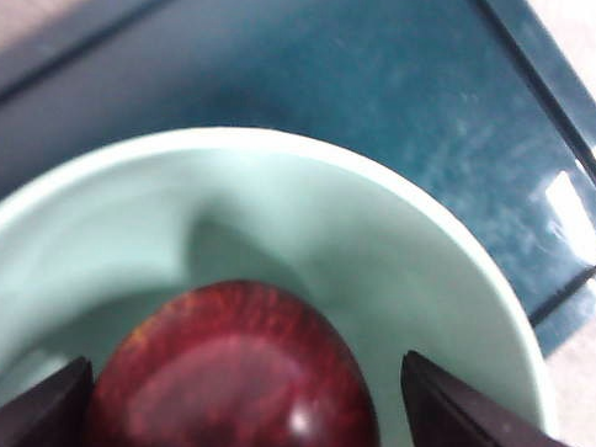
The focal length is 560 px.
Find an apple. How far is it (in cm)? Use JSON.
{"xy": [230, 420], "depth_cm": 9.5}
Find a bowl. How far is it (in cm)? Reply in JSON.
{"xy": [145, 219], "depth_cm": 13.5}
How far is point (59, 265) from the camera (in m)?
0.127
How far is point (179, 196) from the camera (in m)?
0.130
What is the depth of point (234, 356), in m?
0.100
